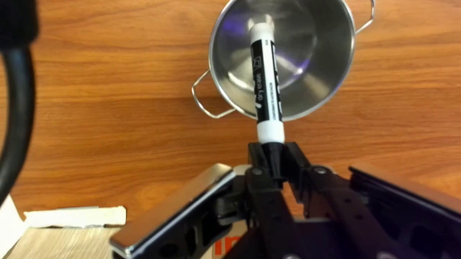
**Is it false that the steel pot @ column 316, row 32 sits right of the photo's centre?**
no

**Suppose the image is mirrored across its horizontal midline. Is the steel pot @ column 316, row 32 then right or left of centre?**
right

